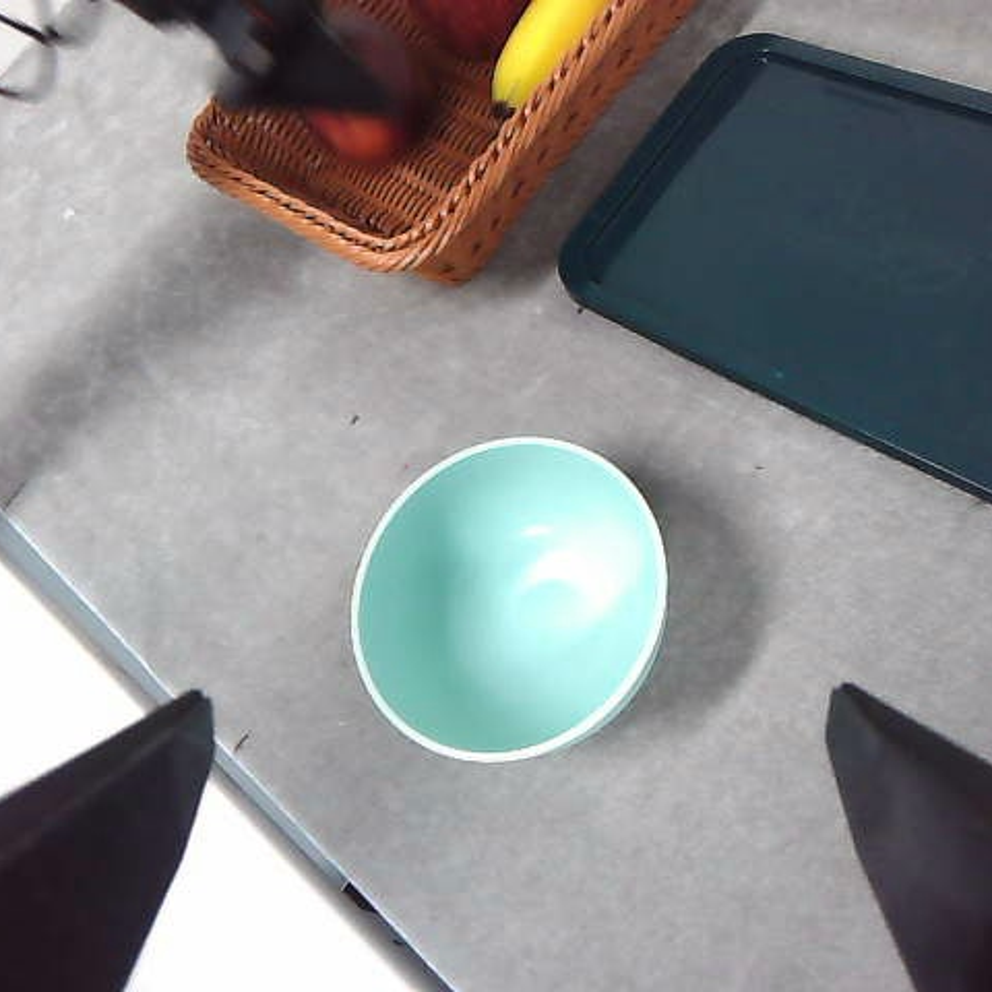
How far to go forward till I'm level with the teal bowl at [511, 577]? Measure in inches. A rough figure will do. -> 10 in
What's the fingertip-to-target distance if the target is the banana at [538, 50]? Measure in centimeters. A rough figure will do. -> 40 cm
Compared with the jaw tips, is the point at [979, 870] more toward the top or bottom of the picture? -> bottom
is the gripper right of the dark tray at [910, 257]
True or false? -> false
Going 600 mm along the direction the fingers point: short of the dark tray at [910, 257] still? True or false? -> false
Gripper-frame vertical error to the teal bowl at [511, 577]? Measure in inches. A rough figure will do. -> down 4 in
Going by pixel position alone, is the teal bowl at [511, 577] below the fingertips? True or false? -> false
